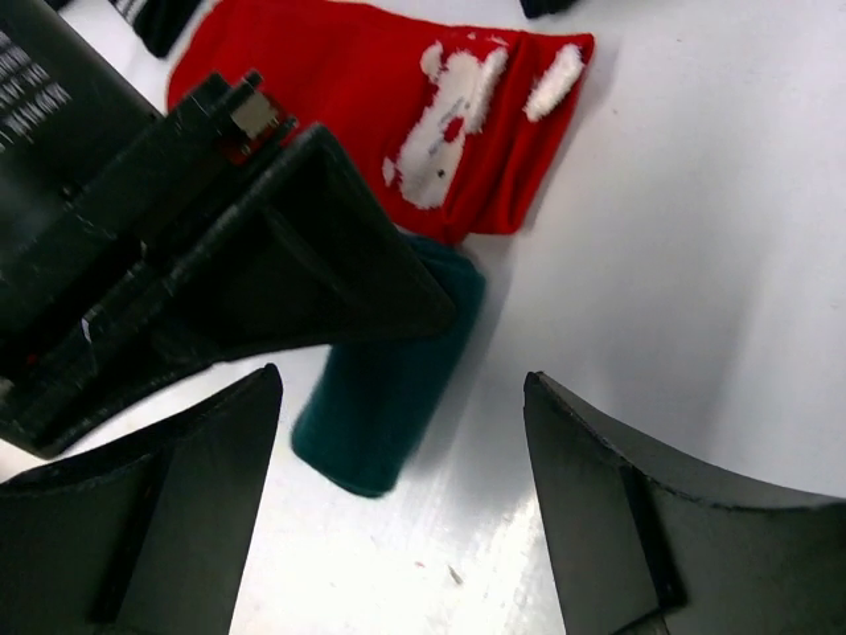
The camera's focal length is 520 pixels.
the dark teal sock at (374, 400) lateral side relative to the gripper = Left
sideways alignment to the red fabric at (339, 62) = 3.6 cm left
forward gap from the fingertips along the gripper's axis to the red fabric at (339, 62) = 17.3 cm
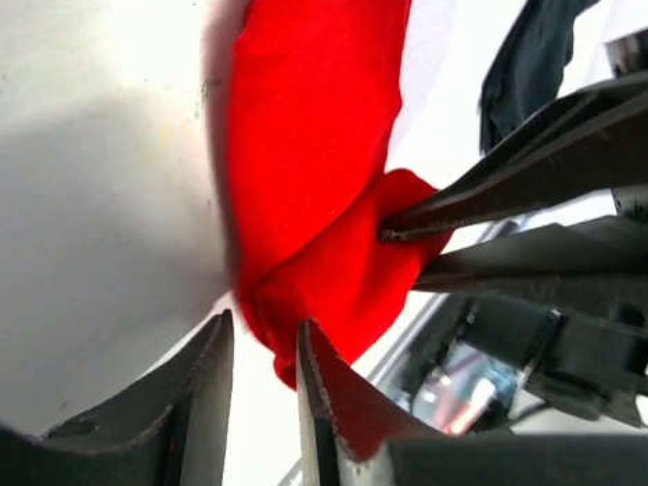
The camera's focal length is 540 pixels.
the red fabric at (317, 60) lateral side relative to the gripper = Right
forward gap from the fingertips along the gripper's axis to the red fabric at (317, 60) = 4.6 cm
